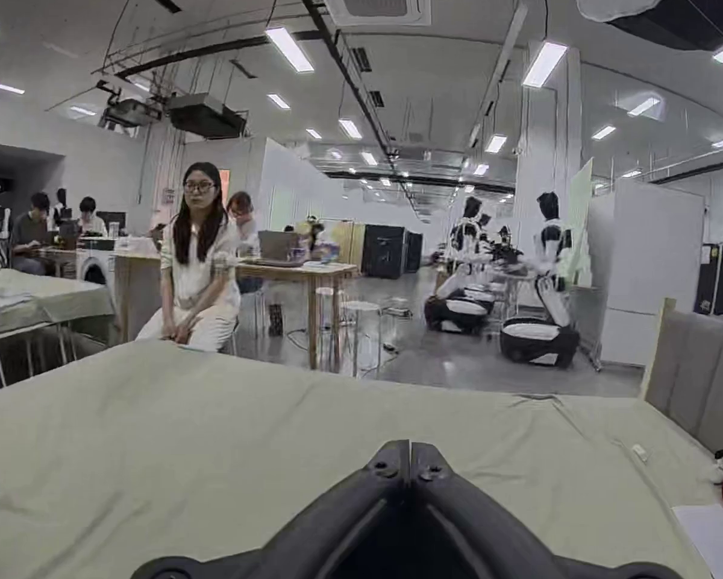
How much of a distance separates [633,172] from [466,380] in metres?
6.964

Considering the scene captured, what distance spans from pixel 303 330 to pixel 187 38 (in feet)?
18.995

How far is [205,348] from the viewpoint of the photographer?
4.336 ft

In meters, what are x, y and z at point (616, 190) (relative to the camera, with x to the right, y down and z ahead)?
(2.228, -0.906, 2.384)

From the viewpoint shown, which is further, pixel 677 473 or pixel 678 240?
pixel 678 240

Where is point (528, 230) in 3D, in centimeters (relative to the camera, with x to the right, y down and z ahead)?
(285.0, -103.5, 536.1)

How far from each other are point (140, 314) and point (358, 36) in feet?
20.005

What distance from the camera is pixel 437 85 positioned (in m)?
6.463

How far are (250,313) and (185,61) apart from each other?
6.644 metres

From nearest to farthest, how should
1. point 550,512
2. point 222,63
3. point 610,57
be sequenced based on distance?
point 550,512, point 610,57, point 222,63

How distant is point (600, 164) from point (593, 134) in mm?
681

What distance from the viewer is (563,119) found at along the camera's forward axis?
4878 millimetres

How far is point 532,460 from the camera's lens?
2.105ft

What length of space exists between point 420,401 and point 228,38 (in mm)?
6455

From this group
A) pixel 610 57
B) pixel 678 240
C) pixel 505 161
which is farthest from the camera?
pixel 505 161

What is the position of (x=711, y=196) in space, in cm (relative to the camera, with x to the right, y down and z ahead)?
(735.8, -209.9, 449.0)

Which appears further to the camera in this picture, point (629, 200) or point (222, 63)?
point (222, 63)

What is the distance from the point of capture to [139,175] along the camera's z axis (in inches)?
259.66

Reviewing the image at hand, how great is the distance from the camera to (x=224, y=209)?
1.602 metres

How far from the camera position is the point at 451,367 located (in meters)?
2.607

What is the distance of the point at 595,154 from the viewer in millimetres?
5684

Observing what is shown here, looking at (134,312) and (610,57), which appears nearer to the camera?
(134,312)

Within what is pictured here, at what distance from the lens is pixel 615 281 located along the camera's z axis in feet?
8.133
